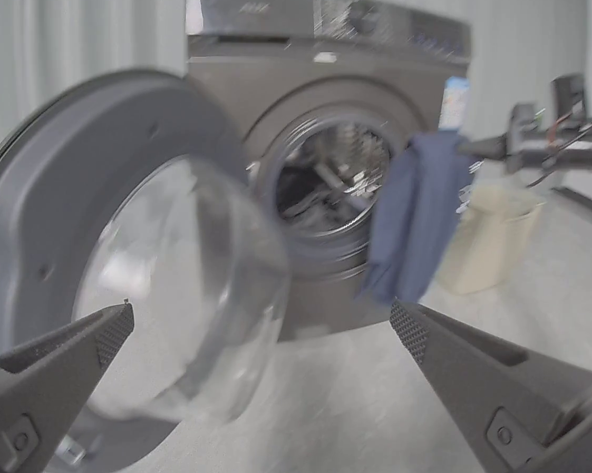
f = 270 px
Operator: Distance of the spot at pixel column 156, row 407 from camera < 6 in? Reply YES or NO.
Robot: NO.
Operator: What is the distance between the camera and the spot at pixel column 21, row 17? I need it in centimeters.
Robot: Its depth is about 41.0 cm.
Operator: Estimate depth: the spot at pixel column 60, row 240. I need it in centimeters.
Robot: The spot at pixel column 60, row 240 sits about 12.9 cm away.
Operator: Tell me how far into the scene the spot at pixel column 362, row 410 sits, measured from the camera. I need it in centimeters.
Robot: I'd estimate 64.5 cm.
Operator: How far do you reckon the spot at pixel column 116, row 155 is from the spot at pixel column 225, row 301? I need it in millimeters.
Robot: 323 mm
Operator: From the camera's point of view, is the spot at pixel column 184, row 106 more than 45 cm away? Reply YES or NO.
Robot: NO.
